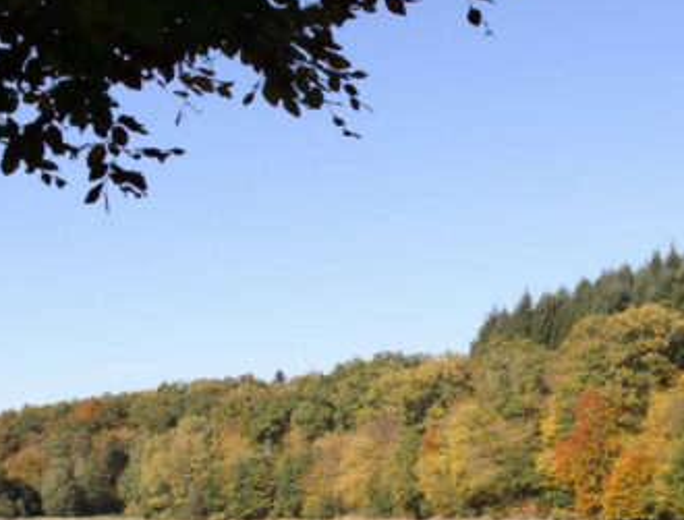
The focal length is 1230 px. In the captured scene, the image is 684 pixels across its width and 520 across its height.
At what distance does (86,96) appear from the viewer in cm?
500

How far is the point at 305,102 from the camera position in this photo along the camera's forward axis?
523cm

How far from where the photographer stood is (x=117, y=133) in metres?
5.72

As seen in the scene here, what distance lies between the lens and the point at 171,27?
4.57m

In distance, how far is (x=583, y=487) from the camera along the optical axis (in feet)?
246

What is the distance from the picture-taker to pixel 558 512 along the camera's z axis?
77225mm

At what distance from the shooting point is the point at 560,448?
7628 centimetres

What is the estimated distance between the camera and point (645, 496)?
225 feet
